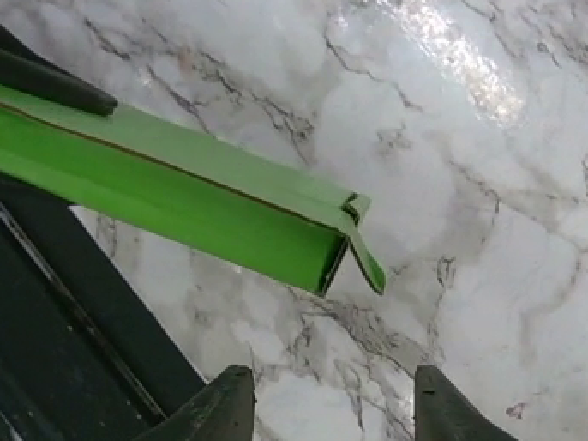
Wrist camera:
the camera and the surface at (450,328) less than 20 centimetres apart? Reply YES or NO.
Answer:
NO
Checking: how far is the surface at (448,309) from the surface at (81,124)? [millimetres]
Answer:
174 millimetres
